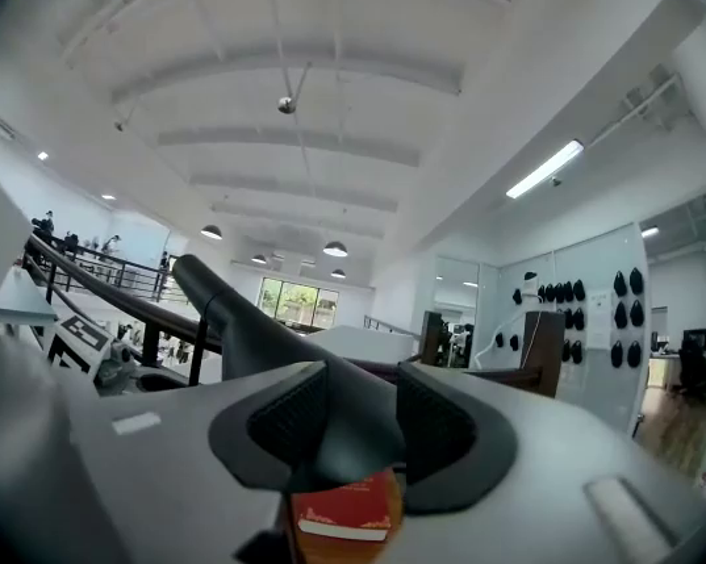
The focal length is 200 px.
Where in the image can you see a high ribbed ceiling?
(337, 69)

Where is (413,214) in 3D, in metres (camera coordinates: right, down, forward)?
(1.000, -1.104, 3.091)

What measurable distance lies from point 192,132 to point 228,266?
466.6 cm

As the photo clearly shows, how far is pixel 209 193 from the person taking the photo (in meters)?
4.727

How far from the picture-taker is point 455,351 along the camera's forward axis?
475.5cm

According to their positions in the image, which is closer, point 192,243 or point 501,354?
point 501,354

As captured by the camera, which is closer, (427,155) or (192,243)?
(427,155)

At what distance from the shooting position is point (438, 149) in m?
2.243

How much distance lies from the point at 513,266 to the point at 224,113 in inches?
226.95

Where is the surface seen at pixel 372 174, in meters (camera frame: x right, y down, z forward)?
(0.379, -2.100, 3.545)

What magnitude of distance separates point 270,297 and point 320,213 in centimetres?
356.2

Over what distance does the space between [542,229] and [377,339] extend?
10.015 feet

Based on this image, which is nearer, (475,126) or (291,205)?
(475,126)

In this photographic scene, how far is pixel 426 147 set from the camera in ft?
8.755

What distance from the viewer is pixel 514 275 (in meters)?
2.940

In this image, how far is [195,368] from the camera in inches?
7.89

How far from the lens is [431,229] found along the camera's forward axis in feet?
7.129

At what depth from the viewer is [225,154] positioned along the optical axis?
3.347m
